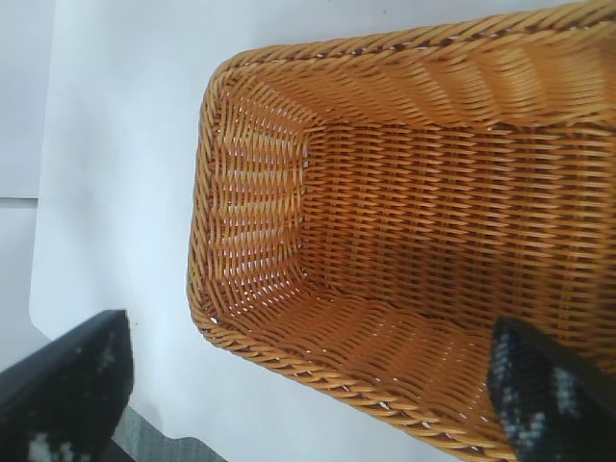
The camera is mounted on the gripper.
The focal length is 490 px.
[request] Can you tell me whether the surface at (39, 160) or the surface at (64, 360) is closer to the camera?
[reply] surface at (64, 360)
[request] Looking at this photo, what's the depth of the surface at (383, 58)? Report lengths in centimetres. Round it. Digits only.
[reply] 25
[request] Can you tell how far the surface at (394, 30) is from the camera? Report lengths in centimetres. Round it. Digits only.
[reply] 33
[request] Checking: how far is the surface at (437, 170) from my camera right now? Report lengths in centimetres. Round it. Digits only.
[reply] 31
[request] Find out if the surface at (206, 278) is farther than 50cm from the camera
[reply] no
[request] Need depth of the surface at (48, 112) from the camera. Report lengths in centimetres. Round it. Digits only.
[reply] 63
